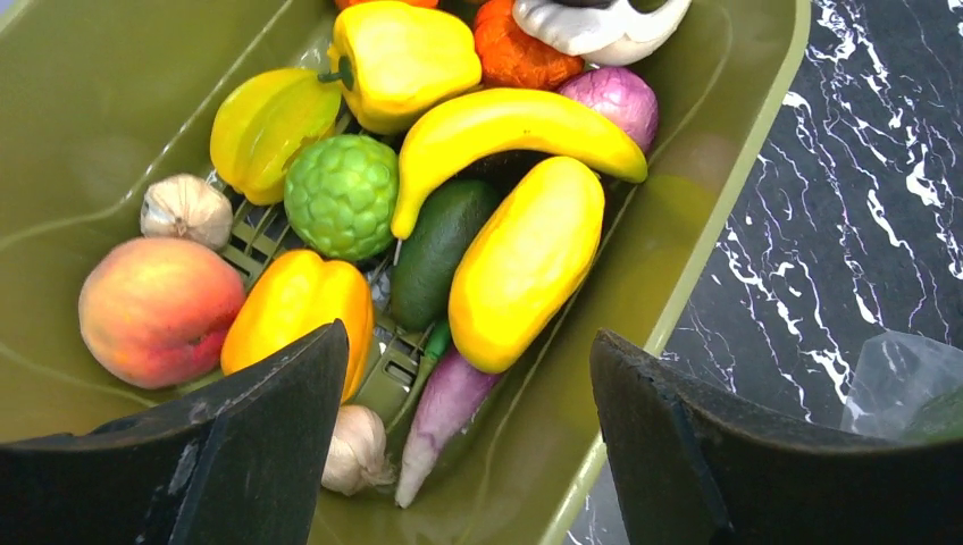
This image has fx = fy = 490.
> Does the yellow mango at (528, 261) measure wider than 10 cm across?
No
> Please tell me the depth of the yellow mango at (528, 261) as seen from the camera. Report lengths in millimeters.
244 mm
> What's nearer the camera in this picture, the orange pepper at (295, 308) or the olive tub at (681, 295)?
The olive tub
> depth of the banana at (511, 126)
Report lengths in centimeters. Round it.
25 cm
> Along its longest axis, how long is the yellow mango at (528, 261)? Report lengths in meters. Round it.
0.12 m
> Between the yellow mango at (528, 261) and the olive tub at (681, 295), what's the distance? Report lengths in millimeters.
74 mm
